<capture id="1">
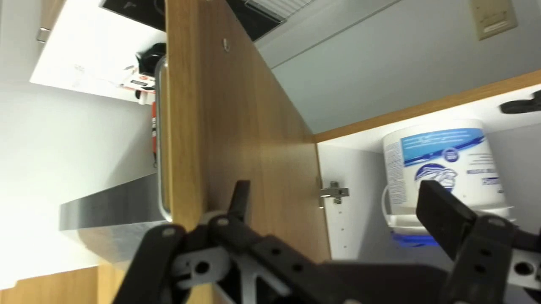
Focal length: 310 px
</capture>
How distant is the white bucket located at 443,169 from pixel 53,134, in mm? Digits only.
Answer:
1523
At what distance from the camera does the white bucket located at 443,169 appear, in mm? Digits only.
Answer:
490
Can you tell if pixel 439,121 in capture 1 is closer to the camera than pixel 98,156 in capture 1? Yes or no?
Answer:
yes
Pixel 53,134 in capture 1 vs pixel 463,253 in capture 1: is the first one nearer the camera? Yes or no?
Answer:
no
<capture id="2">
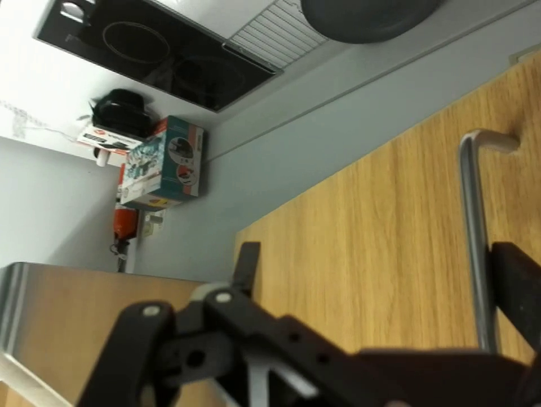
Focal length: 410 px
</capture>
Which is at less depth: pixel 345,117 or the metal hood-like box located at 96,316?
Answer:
metal hood-like box located at 96,316
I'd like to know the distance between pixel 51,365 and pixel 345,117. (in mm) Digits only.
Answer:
760
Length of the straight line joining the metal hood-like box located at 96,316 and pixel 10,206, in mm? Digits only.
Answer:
1318
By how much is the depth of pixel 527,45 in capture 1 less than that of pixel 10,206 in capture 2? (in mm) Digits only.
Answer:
842
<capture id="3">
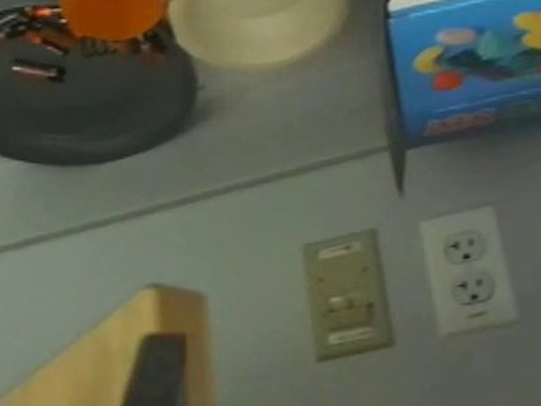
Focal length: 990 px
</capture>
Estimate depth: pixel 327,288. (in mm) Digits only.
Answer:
907
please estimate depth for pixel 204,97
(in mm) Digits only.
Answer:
1014
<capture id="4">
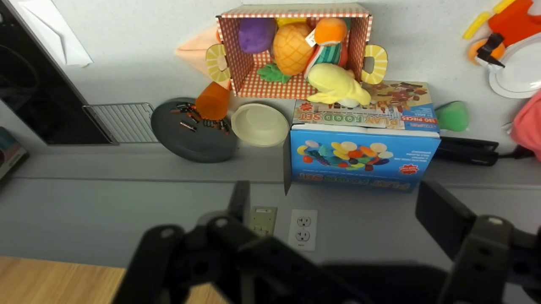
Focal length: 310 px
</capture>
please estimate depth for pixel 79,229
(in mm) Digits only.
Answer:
922
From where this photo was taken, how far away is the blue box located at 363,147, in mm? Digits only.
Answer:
619
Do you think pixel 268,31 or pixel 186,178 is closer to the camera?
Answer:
pixel 268,31
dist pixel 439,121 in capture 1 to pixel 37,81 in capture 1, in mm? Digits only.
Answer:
1574
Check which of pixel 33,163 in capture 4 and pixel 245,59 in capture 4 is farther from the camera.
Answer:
pixel 33,163 in capture 4
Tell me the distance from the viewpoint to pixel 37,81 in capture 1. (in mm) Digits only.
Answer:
1356
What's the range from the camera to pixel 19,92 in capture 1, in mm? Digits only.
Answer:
1311
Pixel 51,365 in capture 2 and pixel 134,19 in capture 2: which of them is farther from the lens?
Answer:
pixel 134,19 in capture 2
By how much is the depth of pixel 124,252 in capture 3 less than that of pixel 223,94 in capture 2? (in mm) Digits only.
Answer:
186
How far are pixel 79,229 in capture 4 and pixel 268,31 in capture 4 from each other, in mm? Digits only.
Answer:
797
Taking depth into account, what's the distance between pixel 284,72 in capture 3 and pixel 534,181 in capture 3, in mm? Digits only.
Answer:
270
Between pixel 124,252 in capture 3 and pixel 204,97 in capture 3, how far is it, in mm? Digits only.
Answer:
178
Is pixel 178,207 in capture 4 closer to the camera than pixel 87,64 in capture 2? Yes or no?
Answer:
yes
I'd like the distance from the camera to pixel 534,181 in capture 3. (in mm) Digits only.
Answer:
891
